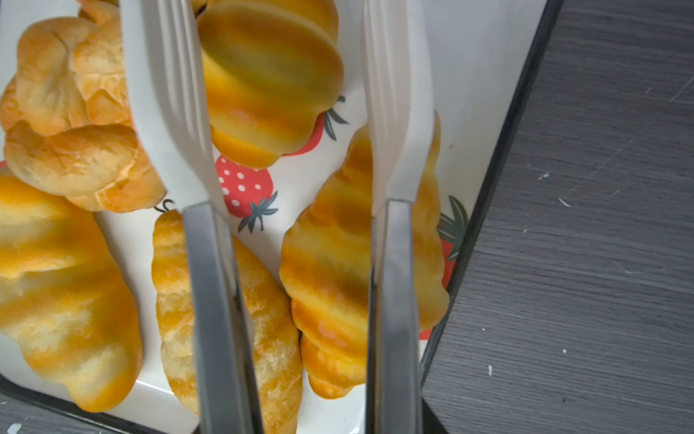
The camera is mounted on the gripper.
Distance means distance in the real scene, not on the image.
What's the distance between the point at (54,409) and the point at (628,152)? 13.8 inches
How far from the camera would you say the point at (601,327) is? 7.7 inches
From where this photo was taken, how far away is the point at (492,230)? 7.3 inches
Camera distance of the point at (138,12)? 2.5 inches
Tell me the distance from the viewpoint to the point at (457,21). 6.5 inches
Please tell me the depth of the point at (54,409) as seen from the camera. 7.2 inches
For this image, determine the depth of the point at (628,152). 7.1 inches
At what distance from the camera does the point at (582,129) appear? 7.0 inches
